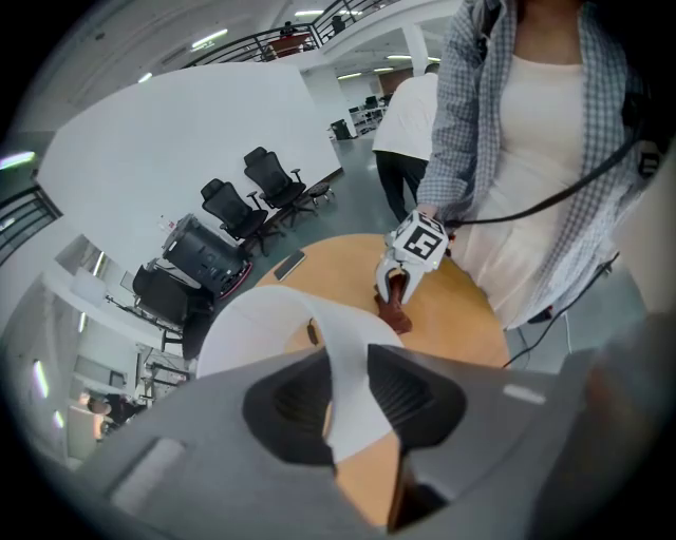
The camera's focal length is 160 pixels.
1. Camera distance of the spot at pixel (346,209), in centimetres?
Roughly 194.2 centimetres.
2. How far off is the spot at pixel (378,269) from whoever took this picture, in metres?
0.325 metres, roughly.
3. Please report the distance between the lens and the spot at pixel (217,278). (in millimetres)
Around 1683 millimetres.
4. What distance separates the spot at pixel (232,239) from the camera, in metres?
It's about 2.020 metres away.
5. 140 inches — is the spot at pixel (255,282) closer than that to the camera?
yes
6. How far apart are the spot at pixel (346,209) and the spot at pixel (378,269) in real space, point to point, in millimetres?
~1782 millimetres
